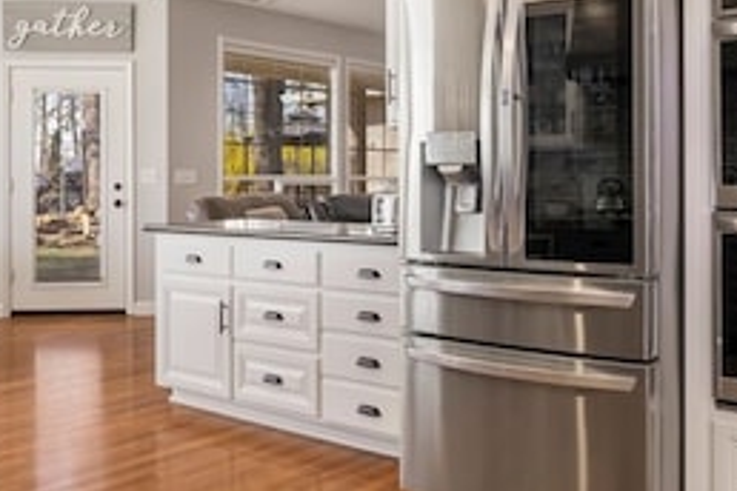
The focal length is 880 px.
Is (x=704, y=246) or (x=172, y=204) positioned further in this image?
(x=172, y=204)

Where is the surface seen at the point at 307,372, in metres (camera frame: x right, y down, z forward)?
(-0.25, 0.53, 3.81)

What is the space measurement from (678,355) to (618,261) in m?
0.35

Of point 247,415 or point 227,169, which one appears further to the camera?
point 227,169

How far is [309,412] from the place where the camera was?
12.5 ft

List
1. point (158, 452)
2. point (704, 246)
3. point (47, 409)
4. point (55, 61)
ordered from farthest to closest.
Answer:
point (55, 61)
point (47, 409)
point (158, 452)
point (704, 246)

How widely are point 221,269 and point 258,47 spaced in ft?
14.4

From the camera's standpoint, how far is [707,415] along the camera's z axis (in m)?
2.63

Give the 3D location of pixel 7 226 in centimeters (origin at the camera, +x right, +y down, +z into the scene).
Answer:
(-298, -17, 748)

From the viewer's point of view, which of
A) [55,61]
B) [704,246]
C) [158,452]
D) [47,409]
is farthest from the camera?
[55,61]

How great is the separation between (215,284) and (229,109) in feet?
13.3

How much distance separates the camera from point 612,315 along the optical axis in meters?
2.59

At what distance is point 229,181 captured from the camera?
796 centimetres

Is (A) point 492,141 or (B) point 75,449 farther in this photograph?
(B) point 75,449

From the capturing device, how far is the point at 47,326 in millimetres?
6967

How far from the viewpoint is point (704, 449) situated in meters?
2.64

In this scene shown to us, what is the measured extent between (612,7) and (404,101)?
808mm

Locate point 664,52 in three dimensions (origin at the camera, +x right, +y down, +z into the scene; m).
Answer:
(0.88, -0.58, 2.54)

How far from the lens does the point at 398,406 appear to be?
350 cm

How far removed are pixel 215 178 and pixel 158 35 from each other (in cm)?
132

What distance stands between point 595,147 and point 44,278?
5998 mm

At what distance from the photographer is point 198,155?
7637mm

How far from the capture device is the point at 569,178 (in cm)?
269
